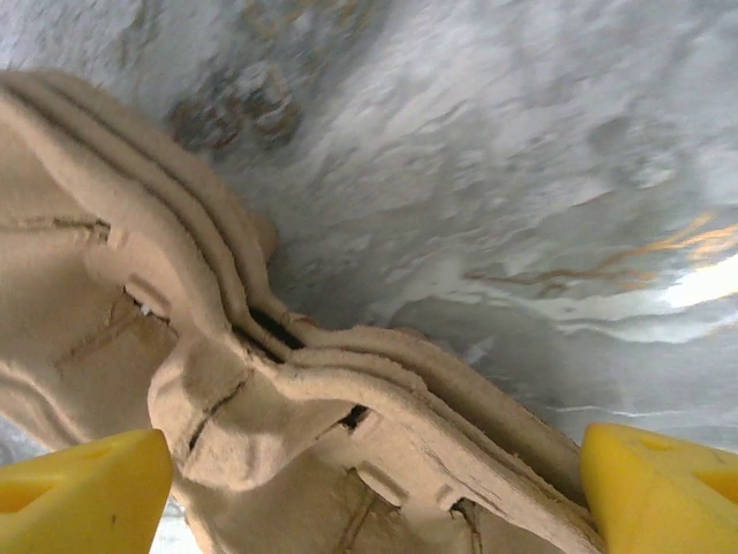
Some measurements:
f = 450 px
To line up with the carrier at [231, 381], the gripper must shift left.
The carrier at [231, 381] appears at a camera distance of 4 inches.
